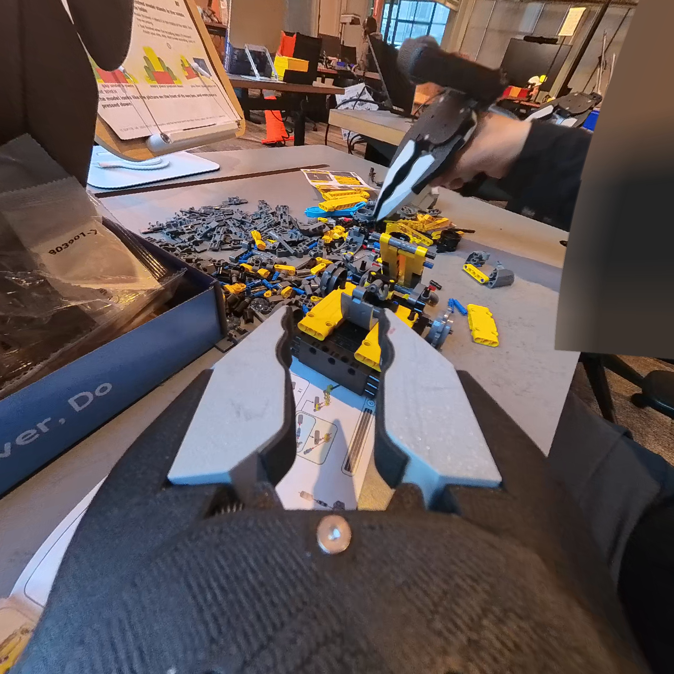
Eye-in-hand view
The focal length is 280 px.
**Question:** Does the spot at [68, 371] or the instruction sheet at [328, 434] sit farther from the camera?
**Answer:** The instruction sheet at [328, 434]

